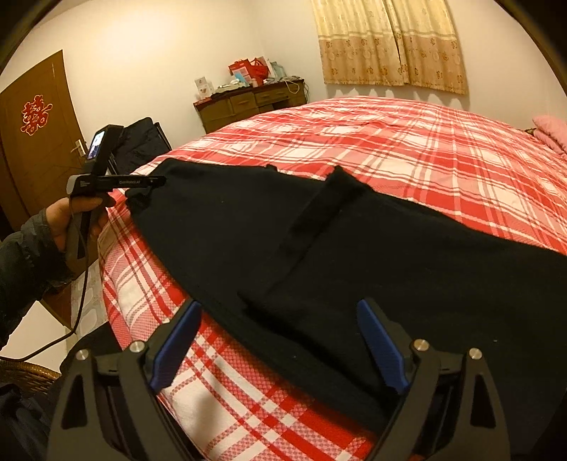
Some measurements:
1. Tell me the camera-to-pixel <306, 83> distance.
207.7 centimeters
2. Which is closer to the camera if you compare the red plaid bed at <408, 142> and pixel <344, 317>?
pixel <344, 317>
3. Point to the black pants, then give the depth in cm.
<354, 255>, 13.1 centimeters
